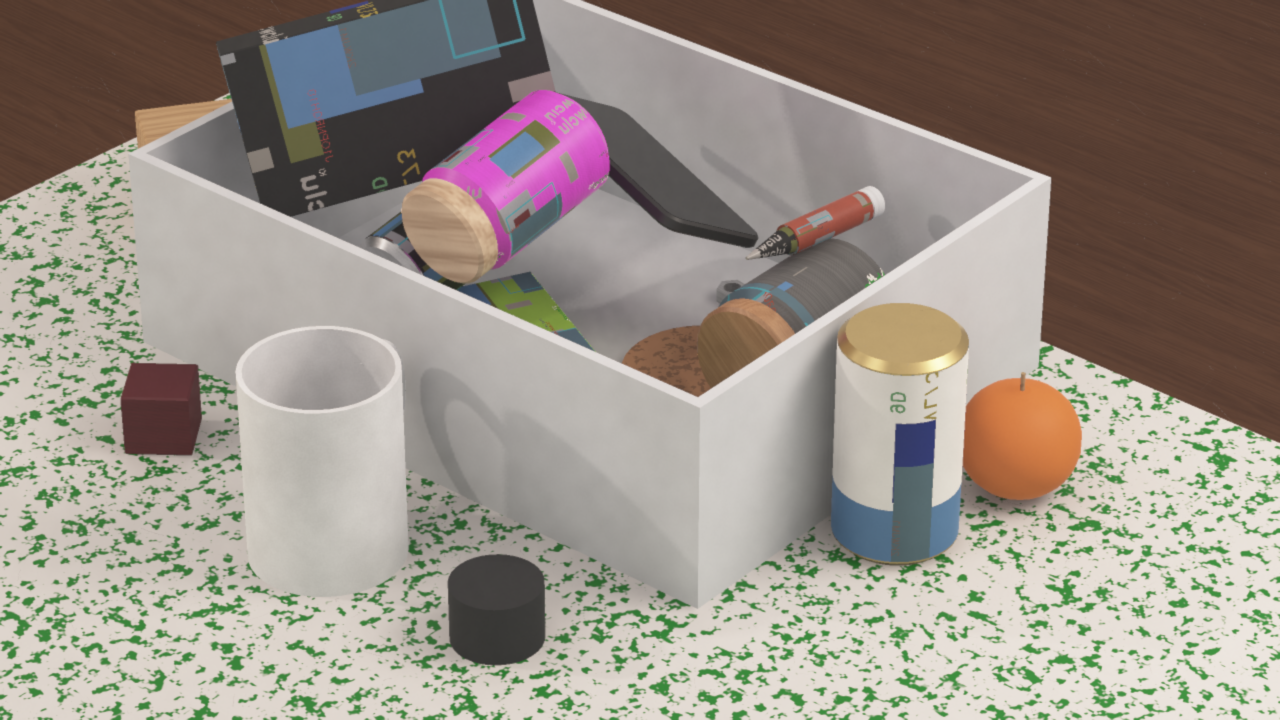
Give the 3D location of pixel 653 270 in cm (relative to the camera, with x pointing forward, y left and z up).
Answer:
(217.3, -0.8, 5.2)

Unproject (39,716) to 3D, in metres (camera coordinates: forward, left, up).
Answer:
(1.817, 0.290, -0.172)

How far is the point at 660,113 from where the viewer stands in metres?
2.193

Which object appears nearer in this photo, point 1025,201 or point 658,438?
point 658,438

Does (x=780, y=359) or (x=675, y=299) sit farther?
(x=675, y=299)

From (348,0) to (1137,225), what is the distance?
2.906 feet

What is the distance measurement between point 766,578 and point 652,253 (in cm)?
32.8

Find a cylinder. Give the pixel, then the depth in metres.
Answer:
[496,609], 1.835 metres

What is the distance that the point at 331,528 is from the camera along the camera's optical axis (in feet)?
6.169

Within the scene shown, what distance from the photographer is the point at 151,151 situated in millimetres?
2051

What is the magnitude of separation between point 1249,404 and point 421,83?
1.333m

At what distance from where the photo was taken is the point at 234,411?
6.724 feet

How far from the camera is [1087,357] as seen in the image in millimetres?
3266

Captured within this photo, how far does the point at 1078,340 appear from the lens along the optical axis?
3.290 meters

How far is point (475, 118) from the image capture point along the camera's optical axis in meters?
2.057

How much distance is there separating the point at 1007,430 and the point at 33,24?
6.776ft

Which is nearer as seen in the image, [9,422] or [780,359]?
[780,359]

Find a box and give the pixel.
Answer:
(375, 93)

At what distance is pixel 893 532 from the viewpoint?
1.910 m
